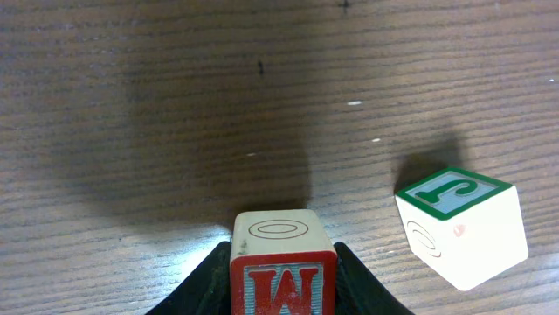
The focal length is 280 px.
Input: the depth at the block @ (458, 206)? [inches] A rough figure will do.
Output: Close to 4in.
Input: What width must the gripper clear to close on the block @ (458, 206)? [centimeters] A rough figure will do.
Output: Roughly 4cm.
